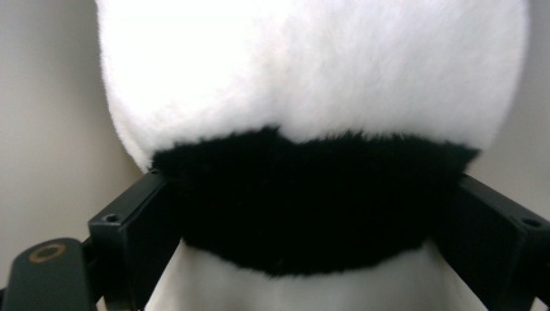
Query: What's the as-the-crow-flies distance from pixel (270, 144) to pixel (252, 231), in cm?
Result: 3.3 cm
Query: How far does pixel (244, 17) lie from the point of view of this shot, in cm?
Result: 8.5 cm
Query: dist pixel (173, 57) to pixel (244, 17), in cm?
Result: 2.5 cm
Query: Tell me the distance between the camera and pixel (173, 57). (in cm)
Result: 8.8 cm
Query: Between pixel (376, 80) and pixel (221, 112), how far is it, in cm?
Result: 5.1 cm
Query: Estimate the distance from the camera to pixel (306, 128). (in cm)
Result: 9.3 cm
